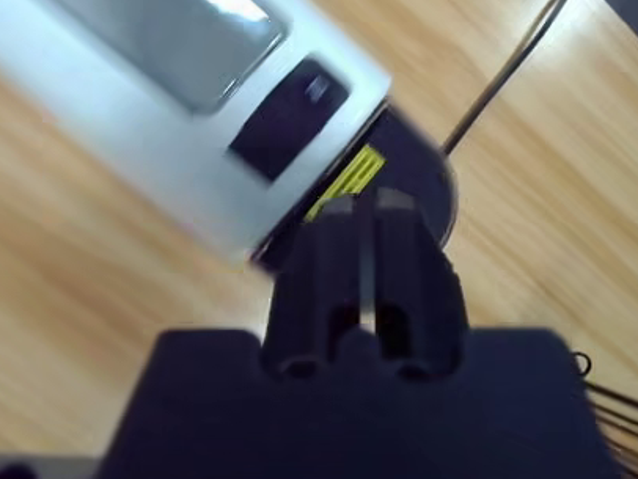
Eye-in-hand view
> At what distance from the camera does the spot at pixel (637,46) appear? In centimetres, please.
44.0 cm
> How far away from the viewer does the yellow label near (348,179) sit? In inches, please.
8.6 in
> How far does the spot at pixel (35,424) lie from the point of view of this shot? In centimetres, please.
35.0 cm
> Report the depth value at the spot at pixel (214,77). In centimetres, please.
15.8 cm
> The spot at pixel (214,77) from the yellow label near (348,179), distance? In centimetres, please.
8.2 cm
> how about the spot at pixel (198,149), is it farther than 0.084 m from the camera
Yes
